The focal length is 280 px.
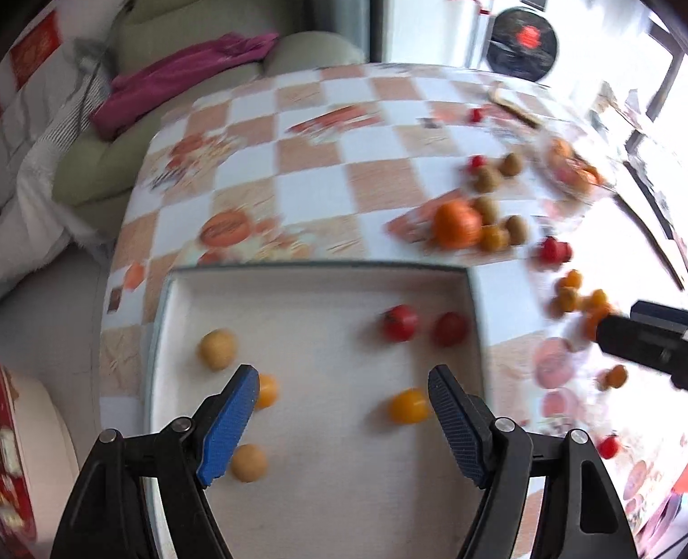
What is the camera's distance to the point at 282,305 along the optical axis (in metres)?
0.191

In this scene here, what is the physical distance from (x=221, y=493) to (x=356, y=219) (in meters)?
0.230

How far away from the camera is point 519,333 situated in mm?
178

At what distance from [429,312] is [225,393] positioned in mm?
143

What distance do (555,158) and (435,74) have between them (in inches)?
9.24

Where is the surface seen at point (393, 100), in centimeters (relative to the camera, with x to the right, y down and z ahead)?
(6.4, -23.4, 30.5)

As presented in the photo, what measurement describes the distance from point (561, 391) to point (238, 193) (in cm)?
33.0

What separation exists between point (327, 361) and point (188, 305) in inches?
4.55

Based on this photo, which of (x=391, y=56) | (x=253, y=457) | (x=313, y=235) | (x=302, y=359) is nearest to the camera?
(x=253, y=457)

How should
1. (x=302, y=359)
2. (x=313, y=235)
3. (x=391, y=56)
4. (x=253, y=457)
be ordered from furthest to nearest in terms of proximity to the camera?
(x=391, y=56) > (x=313, y=235) > (x=302, y=359) > (x=253, y=457)

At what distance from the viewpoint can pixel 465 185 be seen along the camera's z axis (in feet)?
0.785

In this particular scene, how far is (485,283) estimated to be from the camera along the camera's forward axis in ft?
0.645

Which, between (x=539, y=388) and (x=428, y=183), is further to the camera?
(x=428, y=183)

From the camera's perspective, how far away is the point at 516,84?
348 millimetres

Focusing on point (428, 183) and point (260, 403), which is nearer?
point (260, 403)

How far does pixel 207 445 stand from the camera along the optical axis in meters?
0.060

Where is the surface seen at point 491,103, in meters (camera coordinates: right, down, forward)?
(0.221, -0.268, 0.315)

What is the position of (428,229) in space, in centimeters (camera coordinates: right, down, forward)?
(6.9, -4.1, 21.8)

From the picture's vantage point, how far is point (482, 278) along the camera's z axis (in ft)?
0.651

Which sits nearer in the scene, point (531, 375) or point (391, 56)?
point (531, 375)

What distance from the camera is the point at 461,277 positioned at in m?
0.173

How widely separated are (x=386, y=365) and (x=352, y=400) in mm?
31

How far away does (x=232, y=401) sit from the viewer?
0.083 meters
